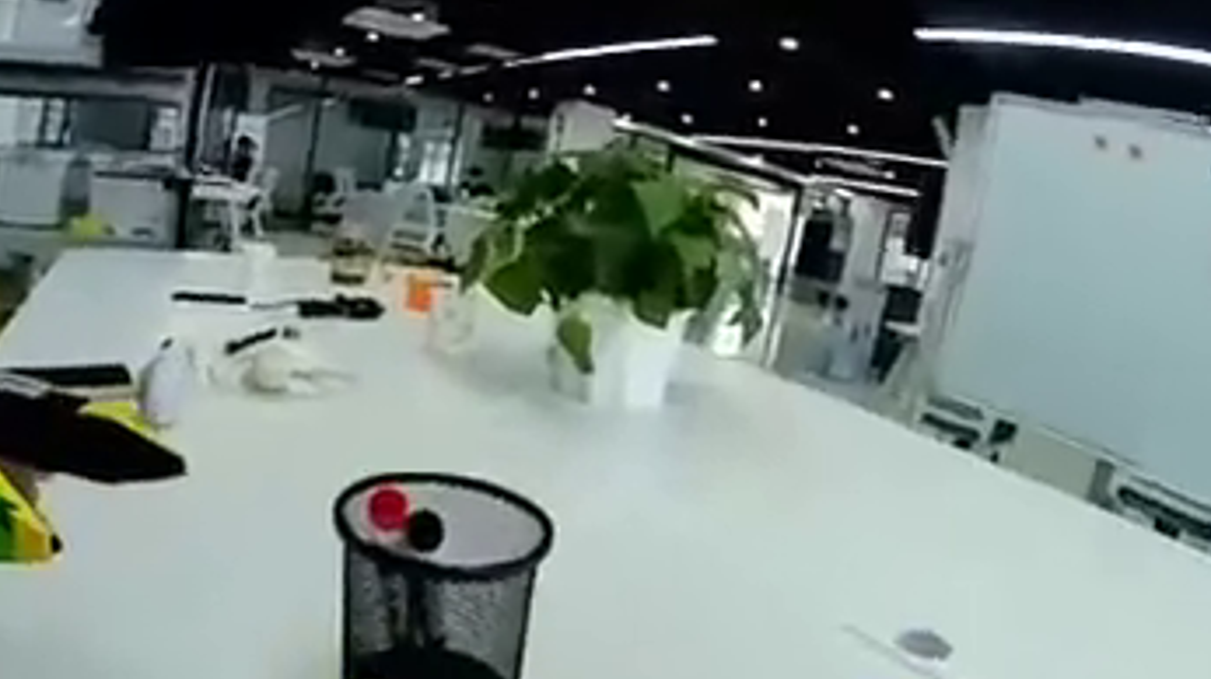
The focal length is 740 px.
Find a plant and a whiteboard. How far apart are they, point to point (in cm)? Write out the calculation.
Plant: at (610, 222), depth ~ 77.7 cm
Whiteboard: at (1107, 327), depth ~ 104.0 cm
Gap across the image ~ 86.9 cm
Depth gap = 104.0 - 77.7 = 26.3 cm
Straight-line distance = sqrt(gap across the image**2 + depth gap**2) = sqrt(86.9**2 + 26.3**2) = 90.8 cm
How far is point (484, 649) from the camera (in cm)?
27.4
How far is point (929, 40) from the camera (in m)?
3.966
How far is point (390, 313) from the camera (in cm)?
123.9
